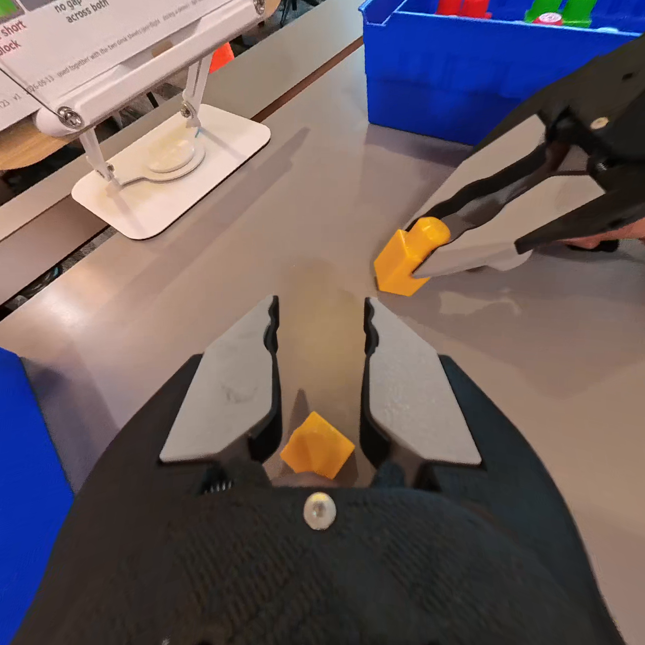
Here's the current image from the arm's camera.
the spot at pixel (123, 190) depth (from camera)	33 cm
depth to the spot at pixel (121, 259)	28 cm
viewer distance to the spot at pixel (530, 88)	24 cm
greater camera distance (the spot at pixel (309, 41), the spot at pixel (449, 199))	the spot at pixel (309, 41)
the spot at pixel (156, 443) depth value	6 cm
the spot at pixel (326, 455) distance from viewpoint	16 cm
